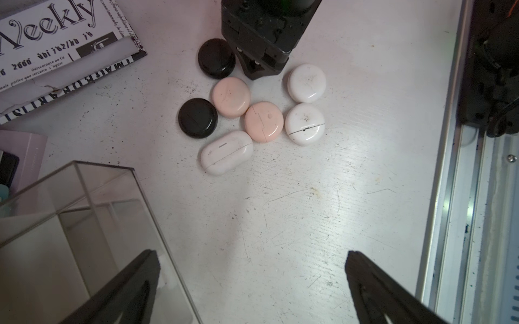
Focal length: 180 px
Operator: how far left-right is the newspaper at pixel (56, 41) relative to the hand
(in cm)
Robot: 22.6 centimetres left.
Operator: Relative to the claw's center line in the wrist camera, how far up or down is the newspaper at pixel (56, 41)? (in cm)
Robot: 10.6 centimetres up.
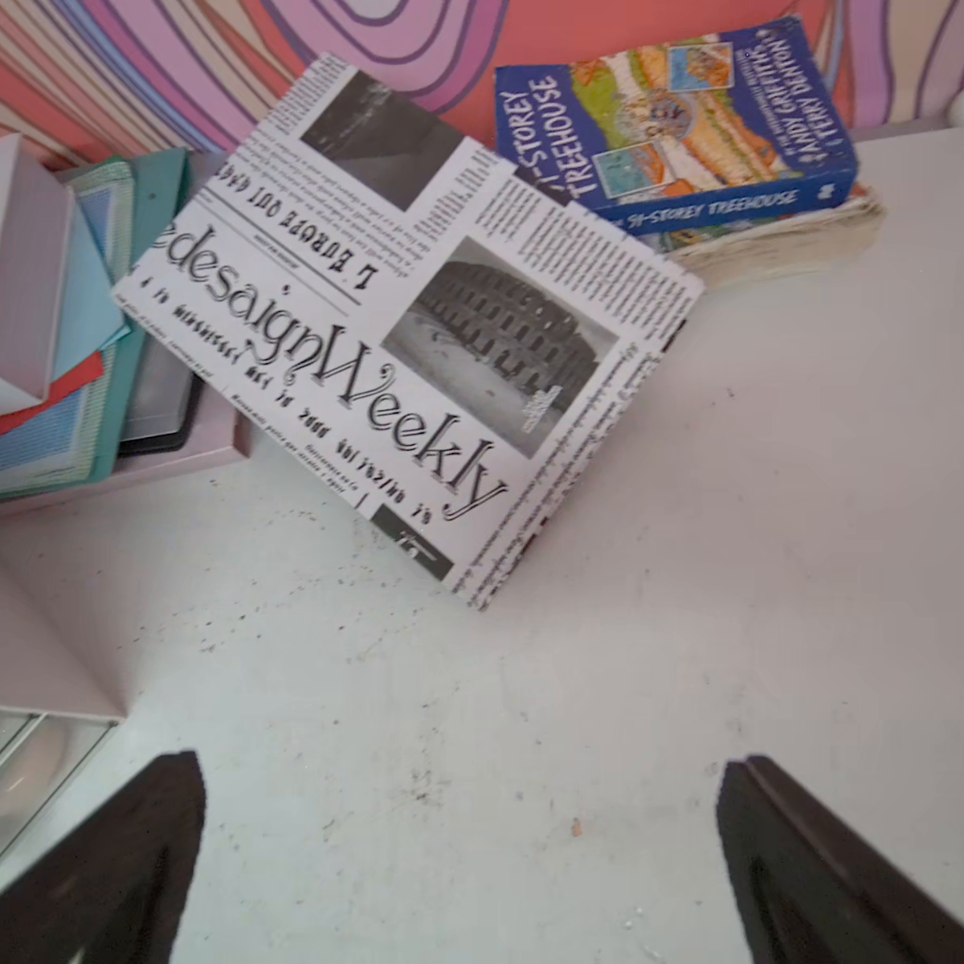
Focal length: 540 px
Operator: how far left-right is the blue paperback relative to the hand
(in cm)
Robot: 12.3 centimetres right.
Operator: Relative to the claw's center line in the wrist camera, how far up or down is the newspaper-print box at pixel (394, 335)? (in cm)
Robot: 2.8 centimetres up.
